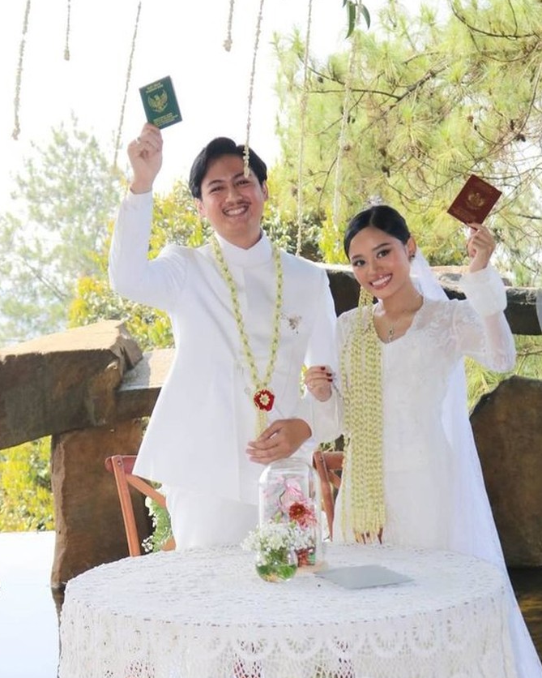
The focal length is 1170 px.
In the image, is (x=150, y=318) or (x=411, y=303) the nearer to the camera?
(x=411, y=303)

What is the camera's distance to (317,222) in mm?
11231

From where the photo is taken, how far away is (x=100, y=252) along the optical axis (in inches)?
870

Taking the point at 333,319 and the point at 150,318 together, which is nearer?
the point at 333,319

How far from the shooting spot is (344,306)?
22.7 ft

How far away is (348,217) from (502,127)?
4.18 ft

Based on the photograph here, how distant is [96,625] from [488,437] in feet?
16.6

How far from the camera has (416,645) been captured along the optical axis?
2.11 m

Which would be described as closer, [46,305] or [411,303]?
[411,303]

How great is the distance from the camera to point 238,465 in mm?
2985

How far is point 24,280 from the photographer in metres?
22.0

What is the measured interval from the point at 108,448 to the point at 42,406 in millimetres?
482

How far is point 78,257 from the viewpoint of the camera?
21626 millimetres

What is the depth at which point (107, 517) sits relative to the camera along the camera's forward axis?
6.95 meters

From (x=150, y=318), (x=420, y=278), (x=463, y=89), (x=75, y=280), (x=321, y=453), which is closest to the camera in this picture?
(x=420, y=278)

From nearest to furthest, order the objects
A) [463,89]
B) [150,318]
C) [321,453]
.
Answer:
[321,453] → [463,89] → [150,318]

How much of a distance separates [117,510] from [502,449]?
2343 mm

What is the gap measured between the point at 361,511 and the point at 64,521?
4181 millimetres

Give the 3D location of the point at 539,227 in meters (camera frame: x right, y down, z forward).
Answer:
(1.75, -0.72, 7.58)

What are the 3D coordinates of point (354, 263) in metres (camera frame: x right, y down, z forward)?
(0.22, -0.20, 3.12)

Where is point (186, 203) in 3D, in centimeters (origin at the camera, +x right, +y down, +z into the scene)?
(-96, -154, 1341)

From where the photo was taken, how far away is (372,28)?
8.19 metres

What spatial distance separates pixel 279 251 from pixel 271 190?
6123 millimetres
